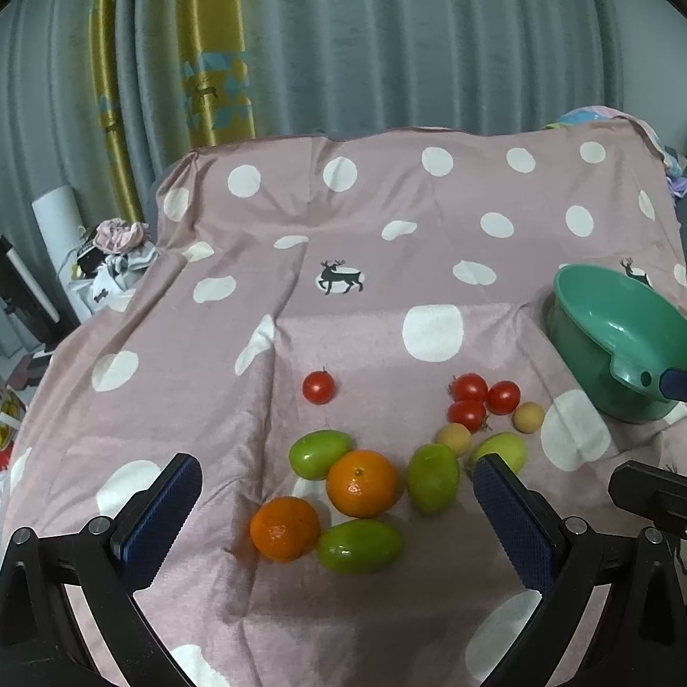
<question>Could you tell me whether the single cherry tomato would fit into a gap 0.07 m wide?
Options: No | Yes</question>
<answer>Yes</answer>
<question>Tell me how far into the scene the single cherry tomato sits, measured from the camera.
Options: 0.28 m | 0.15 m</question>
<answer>0.28 m</answer>
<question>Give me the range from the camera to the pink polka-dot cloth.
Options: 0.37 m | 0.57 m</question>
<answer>0.57 m</answer>
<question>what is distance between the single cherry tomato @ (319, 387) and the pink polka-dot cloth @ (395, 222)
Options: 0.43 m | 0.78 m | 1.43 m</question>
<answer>0.43 m</answer>
